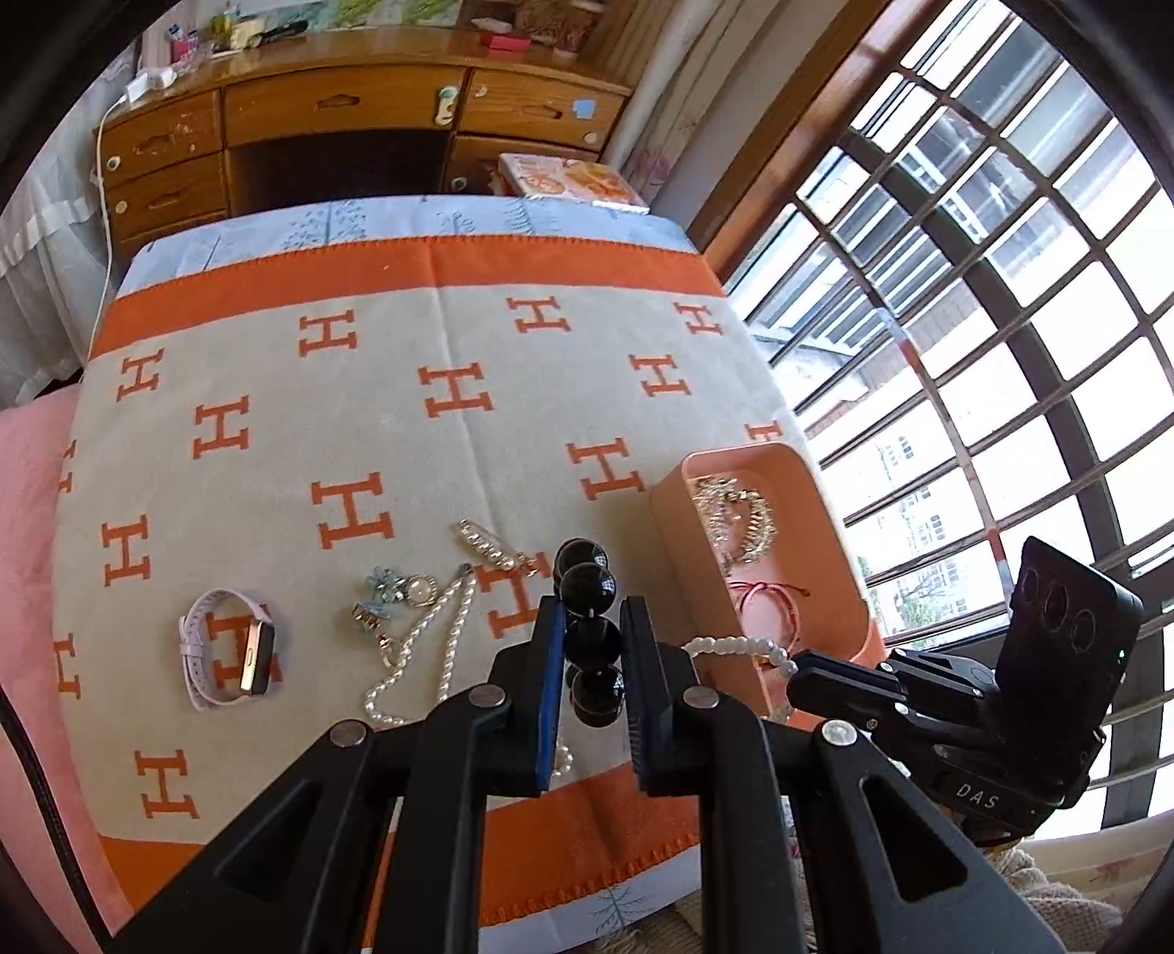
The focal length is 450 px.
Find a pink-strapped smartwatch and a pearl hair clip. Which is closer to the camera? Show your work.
Pink-strapped smartwatch: at (227, 649), depth ~ 18.6 cm
Pearl hair clip: at (491, 546), depth ~ 26.5 cm
Comparison: 18.6 < 26.5
Closer to the camera: pink-strapped smartwatch
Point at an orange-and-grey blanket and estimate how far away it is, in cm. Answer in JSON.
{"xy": [367, 412], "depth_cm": 27.2}
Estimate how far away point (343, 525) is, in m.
0.240
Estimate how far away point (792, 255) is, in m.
0.770
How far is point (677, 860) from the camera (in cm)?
21.8
